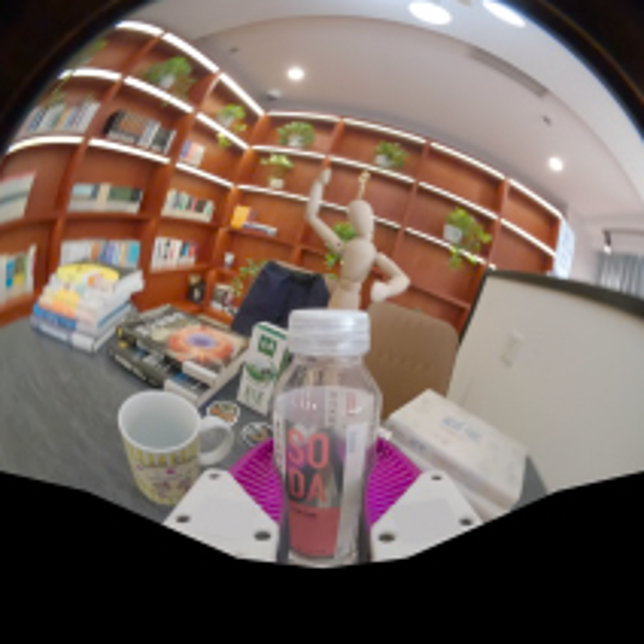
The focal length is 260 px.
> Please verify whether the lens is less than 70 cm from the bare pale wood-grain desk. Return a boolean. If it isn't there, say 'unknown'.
unknown
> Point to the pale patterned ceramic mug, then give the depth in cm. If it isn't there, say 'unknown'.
(162, 454), 15.5 cm
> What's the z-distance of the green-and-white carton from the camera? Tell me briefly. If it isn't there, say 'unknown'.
In this image, the depth of the green-and-white carton is roughly 36.2 cm.
